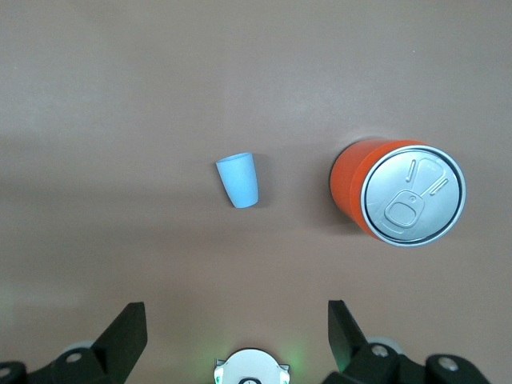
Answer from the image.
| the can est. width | 23.2 cm |
